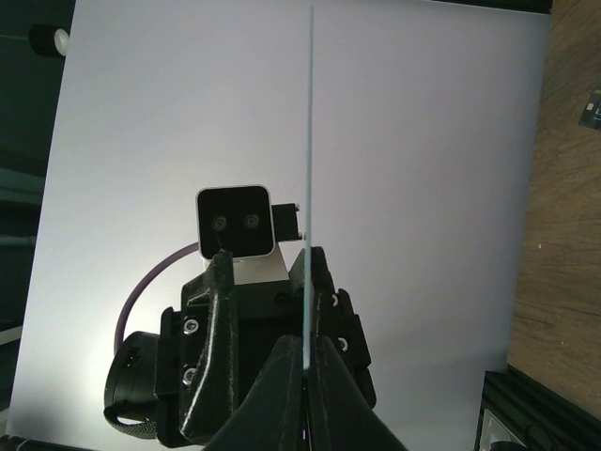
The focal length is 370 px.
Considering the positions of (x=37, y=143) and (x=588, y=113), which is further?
(x=37, y=143)

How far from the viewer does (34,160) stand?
2345 millimetres

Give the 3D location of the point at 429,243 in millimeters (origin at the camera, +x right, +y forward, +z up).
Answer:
(255, 713, -36)

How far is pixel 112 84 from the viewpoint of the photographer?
0.753 metres

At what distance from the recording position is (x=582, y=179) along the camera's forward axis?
512mm

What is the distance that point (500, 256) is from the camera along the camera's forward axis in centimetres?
70.5

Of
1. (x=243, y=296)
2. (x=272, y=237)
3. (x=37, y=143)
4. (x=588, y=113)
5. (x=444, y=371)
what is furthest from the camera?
(x=37, y=143)

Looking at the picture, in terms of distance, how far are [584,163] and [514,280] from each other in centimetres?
27.0

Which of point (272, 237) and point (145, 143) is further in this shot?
point (145, 143)

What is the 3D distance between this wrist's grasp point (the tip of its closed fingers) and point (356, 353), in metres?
0.102

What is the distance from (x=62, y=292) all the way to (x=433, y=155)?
79.6 centimetres

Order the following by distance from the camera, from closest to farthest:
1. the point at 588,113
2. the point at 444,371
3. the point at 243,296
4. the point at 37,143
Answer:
the point at 243,296, the point at 588,113, the point at 444,371, the point at 37,143

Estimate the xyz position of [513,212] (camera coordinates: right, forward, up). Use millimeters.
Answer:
(417, 707, 25)

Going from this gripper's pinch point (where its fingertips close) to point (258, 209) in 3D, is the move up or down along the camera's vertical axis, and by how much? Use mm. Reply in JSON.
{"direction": "up", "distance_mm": 43}

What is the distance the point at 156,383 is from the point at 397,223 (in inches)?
24.17

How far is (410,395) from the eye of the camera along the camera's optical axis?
0.703 meters

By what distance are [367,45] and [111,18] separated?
1.761 feet

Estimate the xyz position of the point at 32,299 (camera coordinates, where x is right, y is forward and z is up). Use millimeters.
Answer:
(-545, 742, -151)

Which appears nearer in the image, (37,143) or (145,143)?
(145,143)

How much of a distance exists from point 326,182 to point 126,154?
41.2 centimetres

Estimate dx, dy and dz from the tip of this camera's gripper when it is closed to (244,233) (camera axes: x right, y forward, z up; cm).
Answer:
(-3.2, 11.4, 3.0)

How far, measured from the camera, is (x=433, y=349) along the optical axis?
704 mm

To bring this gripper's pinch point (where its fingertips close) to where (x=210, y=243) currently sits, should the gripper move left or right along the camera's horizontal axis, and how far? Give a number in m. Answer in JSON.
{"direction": "left", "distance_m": 0.050}

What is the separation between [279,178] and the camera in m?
0.730

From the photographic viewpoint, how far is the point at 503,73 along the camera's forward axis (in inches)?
28.44

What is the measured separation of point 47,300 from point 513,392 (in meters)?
0.890

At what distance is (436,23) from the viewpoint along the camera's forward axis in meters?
0.733
